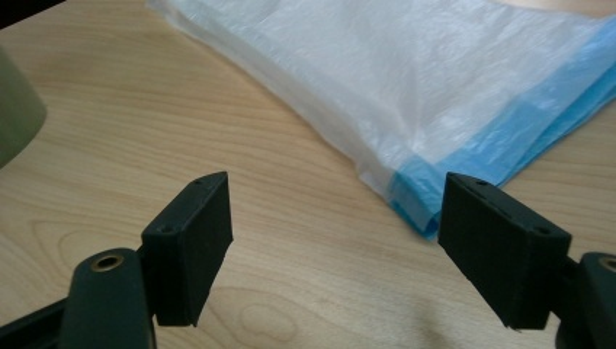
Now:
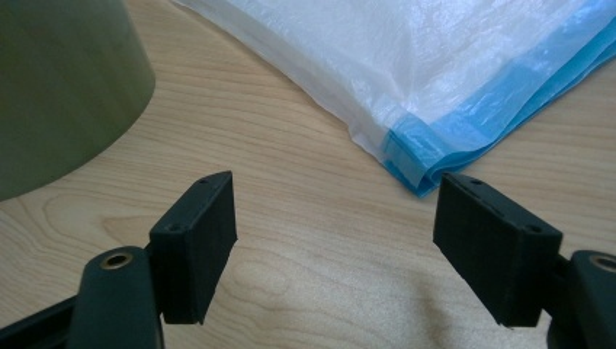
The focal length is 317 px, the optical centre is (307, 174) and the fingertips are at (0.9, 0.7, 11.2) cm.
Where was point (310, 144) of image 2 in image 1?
[317, 182]
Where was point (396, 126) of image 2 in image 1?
[402, 169]
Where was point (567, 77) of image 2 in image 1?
[575, 115]
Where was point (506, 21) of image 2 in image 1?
[511, 55]
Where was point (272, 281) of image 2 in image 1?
[279, 326]
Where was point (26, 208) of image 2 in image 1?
[42, 245]
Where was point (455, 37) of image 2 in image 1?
[461, 71]
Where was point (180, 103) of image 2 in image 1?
[191, 138]
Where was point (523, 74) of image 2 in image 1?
[530, 112]
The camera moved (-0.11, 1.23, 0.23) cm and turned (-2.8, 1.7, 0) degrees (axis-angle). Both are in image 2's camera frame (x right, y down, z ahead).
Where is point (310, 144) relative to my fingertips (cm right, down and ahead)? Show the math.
Match in image 1: (317, 182)
Lens distortion: small
With the camera's turn undone = (317, 182) rotated by (2.8, -1.7, 0) degrees = (308, 167)
Shift in y = 167 - 144 = 23 px
Pixels from centre = 167 - 174 = -7 px
Depth = (focal length × move down - pixels from centre × move ahead) / shift = (317 × 1.23 - (-7) × 0.23) / 23 = (389.91 - (-1.61)) / 23 = 391.52 / 23 = 17.0 cm
Right of the camera = (x - centre x) × depth / focal length = (310 - 307) × 17.0 / 317 = 0.2 cm
Down from the camera = (y - centre y) × depth / focal length = (144 - 174) × 17.0 / 317 = -1.6 cm
From the fingertips = (right, down, depth) - fingertips = (0.2, -1.6, 17.0) - (0.9, 0.7, 11.2) = (-0.7, -2.3, 5.8) cm
If I closed now, would that point be between the fingertips? no
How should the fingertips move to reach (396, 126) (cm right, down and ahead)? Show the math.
Match in image 1: (402, 169)
Lens distortion: small
With the camera's turn undone = (402, 169) rotated by (2.8, -1.7, 0) degrees = (392, 154)
Shift in y = 154 - 126 = 28 px
Pixels from centre = 154 - 174 = -20 px
Depth = (focal length × move down - pixels from centre × move ahead) / shift = (317 × 1.23 - (-20) × 0.23) / 28 = (389.91 - (-4.6)) / 28 = 394.51 / 28 = 14.1 cm
Right of the camera = (x - centre x) × depth / focal length = (396 - 307) × 14.1 / 317 = 4.0 cm
Down from the camera = (y - centre y) × depth / focal length = (126 - 174) × 14.1 / 317 = -2.1 cm
From the fingertips = (right, down, depth) - fingertips = (4.0, -2.1, 14.1) - (0.9, 0.7, 11.2) = (3.1, -2.8, 2.9) cm
If I closed now, would that point be between the fingertips? no
